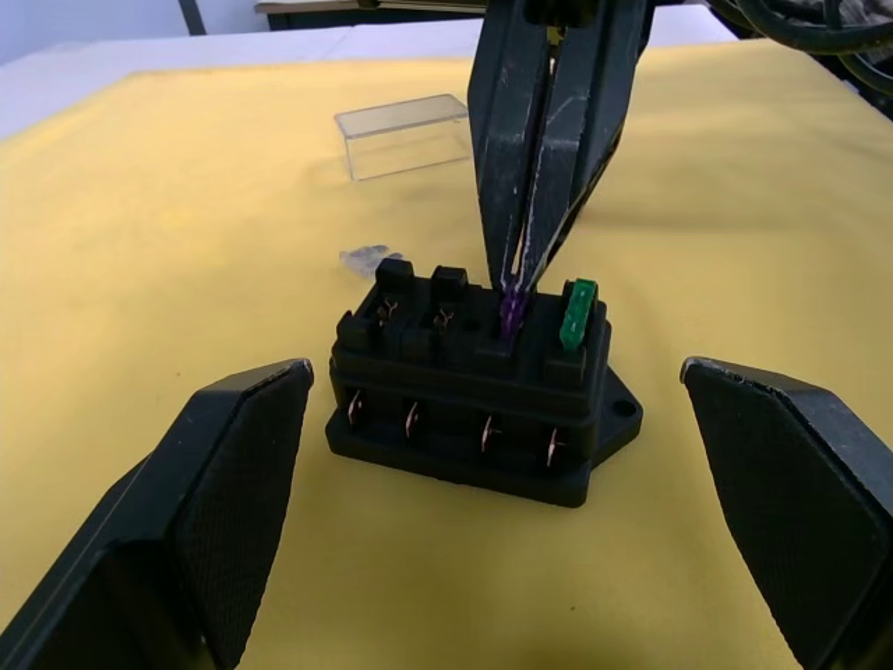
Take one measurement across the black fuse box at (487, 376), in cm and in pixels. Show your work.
True size ≈ 7.5 cm
Edges: (335, 343), (640, 410)
Apparent size = √((640 - 335)² + (410 - 343)²) = 312 px
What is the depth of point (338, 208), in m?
0.241
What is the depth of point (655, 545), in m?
0.114
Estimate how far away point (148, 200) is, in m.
0.264
